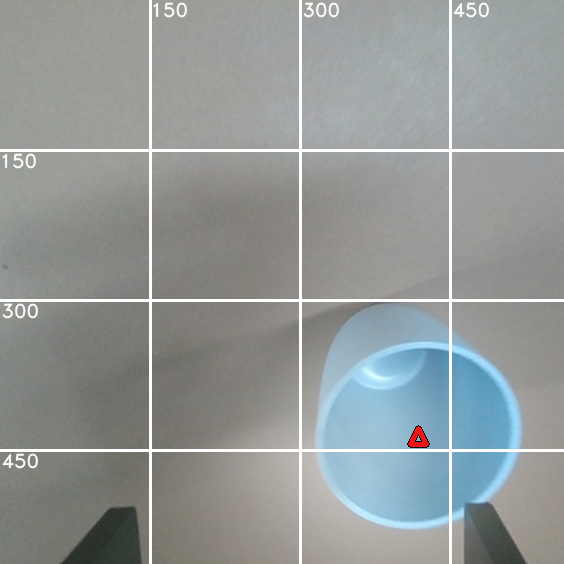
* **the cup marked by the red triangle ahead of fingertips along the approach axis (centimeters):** 10.6
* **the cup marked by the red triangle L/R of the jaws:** right
